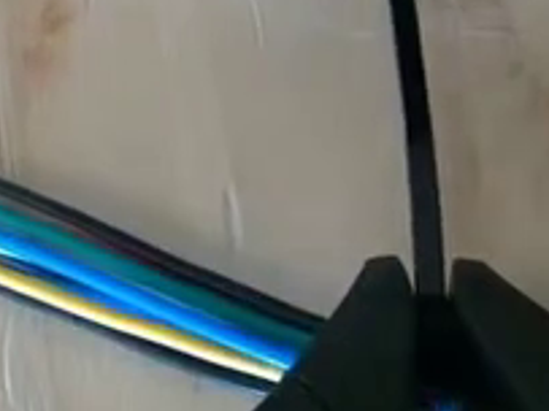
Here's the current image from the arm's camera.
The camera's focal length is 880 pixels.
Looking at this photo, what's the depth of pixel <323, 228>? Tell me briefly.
The depth of pixel <323, 228> is 11 centimeters.
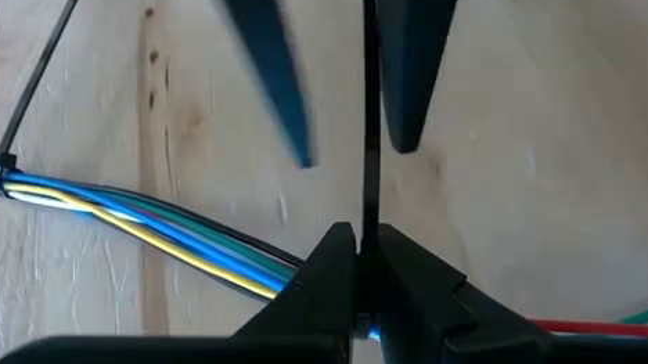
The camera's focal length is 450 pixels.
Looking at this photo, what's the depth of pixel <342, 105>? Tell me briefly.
The depth of pixel <342, 105> is 14 centimeters.
